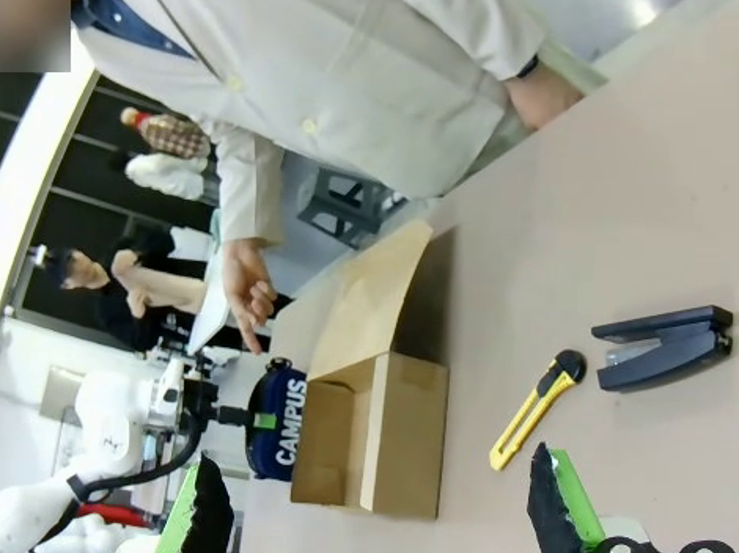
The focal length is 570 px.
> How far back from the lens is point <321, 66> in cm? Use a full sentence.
The camera sees point <321, 66> at a depth of 72 centimetres.
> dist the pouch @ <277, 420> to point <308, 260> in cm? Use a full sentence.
As the crow flies, the pouch @ <277, 420> to point <308, 260> is 323 centimetres.
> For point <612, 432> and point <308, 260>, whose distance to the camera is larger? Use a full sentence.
Of the two, point <612, 432> and point <308, 260>, the farther is point <308, 260>.
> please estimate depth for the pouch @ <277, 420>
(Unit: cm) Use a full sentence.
The pouch @ <277, 420> sits 97 centimetres from the camera.
